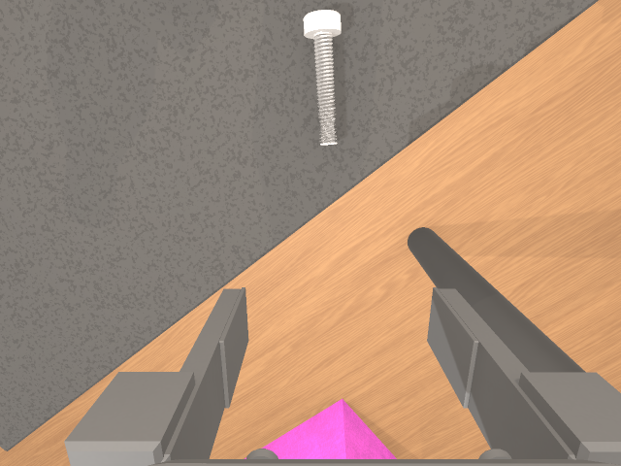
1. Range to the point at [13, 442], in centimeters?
33.4 cm
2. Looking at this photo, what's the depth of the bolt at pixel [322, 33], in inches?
8.3 in
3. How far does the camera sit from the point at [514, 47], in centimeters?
22.3 cm
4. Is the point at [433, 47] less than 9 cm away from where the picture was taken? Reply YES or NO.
NO
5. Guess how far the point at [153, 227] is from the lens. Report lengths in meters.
0.267 m
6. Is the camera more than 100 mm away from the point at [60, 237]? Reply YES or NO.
YES
